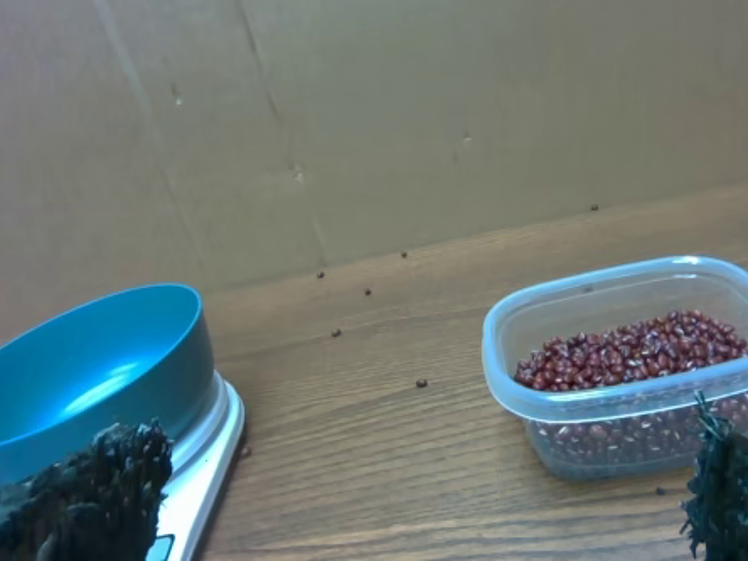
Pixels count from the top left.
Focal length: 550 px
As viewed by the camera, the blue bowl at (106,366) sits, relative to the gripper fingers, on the left.
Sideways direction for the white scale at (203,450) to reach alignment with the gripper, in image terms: right.
